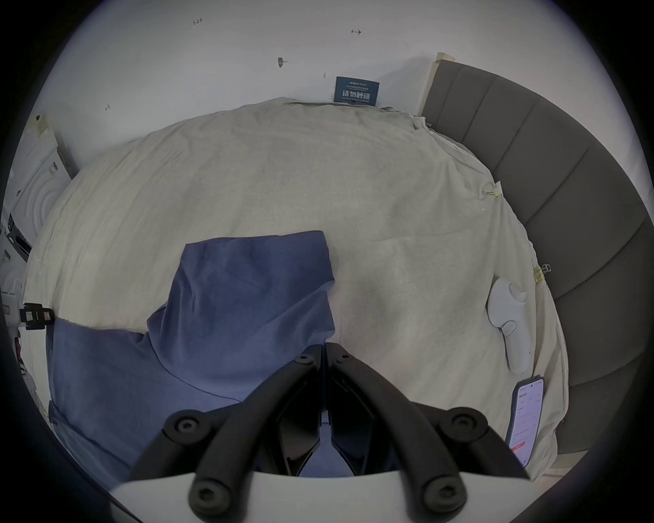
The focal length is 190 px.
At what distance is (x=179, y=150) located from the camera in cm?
34.1

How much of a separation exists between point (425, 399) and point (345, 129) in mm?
521

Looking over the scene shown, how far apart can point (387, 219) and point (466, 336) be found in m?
0.175

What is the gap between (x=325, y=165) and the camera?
0.296m

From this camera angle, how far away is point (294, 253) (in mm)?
197

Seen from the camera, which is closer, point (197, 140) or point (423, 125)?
point (197, 140)

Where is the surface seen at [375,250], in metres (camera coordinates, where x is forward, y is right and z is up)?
(0.216, 0.055, 0.013)

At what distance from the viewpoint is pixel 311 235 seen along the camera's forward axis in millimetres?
212

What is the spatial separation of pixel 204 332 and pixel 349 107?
0.773 m

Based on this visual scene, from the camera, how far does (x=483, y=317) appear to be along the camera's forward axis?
0.183 metres

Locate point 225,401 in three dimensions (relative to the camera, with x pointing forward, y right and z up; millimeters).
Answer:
(128, -91, -125)

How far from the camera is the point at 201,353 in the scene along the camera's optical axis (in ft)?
0.465

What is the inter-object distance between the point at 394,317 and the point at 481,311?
0.415ft

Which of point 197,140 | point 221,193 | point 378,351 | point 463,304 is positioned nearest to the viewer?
point 378,351

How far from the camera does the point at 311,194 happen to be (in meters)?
0.257

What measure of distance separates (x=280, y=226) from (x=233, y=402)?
0.196 m

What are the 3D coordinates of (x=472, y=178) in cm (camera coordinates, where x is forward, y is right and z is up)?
(31.4, 31.3, 18.0)

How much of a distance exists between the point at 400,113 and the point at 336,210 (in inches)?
25.63

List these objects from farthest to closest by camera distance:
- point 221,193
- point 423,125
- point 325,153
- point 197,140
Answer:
1. point 423,125
2. point 197,140
3. point 325,153
4. point 221,193

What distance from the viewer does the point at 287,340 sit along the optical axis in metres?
0.150

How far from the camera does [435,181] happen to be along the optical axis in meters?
0.296

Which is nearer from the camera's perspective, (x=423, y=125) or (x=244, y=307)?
(x=244, y=307)

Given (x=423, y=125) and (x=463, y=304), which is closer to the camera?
(x=463, y=304)
